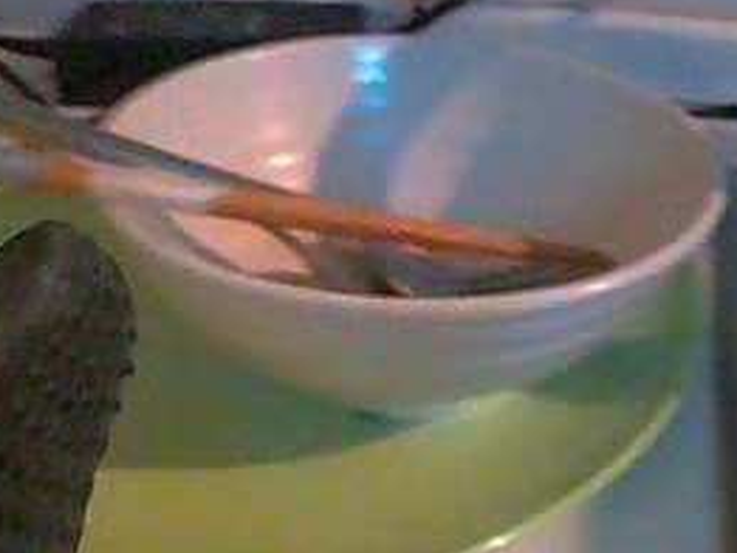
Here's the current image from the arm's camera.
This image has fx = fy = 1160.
Range to the surface at x=235, y=540?
Answer:
10.2in.
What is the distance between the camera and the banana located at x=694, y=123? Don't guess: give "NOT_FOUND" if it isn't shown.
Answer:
NOT_FOUND
Check which of the surface at x=221, y=297 and the surface at x=441, y=255 is farther from the camera.
Answer:
The surface at x=441, y=255 sits farther back.
Locate the green plate and estimate the distance from the camera (inches). Don't guess: give "NOT_FOUND" if it isn't shown.
Answer:
x=328, y=492, 10.8in
